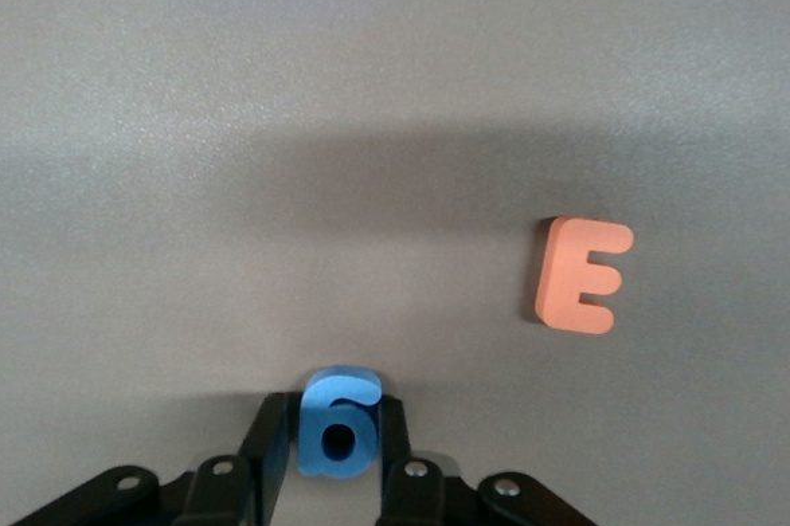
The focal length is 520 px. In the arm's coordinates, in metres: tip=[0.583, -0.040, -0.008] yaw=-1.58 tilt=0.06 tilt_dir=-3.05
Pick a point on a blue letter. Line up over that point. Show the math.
Blue letter: pixel (337, 419)
Spot straight below the gripper: (331, 443)
Gap right in the image: about 0.003 m
Gap up in the image: about 0.014 m
Image right, in the arm's axes = (cos(yaw), sin(yaw)) = (cos(-1.58), sin(-1.58)) = (-0.009, -1.000)
Image up, in the arm's axes = (-sin(yaw), cos(yaw)) = (1.000, -0.009)
Move = gap right * image right + gap up * image up = 0.003 * (-0.009, -1.000) + 0.014 * (1.000, -0.009) = (0.014, -0.003) m
Goal = tip + move = (0.583, -0.040) + (0.014, -0.003) = (0.597, -0.043) m
Length of the move = sqrt(0.014^2 + (-0.003)^2) = 0.014 m
Lined up before moving (within 0.02 m)? 0.014 < 0.02, so yes
